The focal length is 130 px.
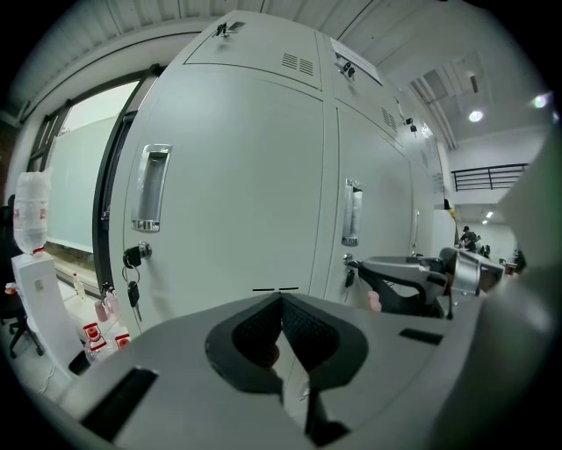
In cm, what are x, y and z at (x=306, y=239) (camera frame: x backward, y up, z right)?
(-18.2, -1.8, 3.7)

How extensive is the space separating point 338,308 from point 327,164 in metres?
0.191

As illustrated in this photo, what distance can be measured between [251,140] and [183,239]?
150mm

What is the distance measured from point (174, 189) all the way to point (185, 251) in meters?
0.075

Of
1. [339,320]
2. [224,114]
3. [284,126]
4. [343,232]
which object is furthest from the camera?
[343,232]

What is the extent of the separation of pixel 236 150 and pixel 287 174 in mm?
72

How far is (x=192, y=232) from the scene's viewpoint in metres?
0.139

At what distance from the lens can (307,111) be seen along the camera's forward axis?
0.571 ft

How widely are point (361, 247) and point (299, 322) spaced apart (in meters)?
0.193

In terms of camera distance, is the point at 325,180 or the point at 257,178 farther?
the point at 325,180

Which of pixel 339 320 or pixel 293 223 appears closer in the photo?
pixel 339 320

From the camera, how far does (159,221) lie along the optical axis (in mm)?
126

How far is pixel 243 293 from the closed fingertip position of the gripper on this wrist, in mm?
82

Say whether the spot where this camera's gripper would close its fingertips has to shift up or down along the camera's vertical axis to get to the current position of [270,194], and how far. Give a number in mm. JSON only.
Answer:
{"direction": "up", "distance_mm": 94}

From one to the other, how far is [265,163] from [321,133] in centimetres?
11.3

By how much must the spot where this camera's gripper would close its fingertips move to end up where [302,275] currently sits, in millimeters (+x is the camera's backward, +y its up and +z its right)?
(-73, -17, 25)

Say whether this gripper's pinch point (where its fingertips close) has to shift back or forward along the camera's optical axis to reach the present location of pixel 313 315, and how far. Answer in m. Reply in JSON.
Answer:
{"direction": "back", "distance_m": 0.038}

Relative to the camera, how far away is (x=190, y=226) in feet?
0.453

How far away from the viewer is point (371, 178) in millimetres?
218

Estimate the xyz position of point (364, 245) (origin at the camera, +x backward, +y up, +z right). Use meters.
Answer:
(-0.218, -0.035, 0.157)

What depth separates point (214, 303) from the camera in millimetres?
149

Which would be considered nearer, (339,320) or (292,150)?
(339,320)

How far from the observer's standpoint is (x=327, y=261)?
0.639 feet

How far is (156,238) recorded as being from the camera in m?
0.125

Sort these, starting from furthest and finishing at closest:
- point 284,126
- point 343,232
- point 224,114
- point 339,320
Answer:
point 343,232 → point 284,126 → point 224,114 → point 339,320

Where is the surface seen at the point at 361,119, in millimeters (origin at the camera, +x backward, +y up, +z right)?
(-212, 232, 177)

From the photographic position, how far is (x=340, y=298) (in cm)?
20.9
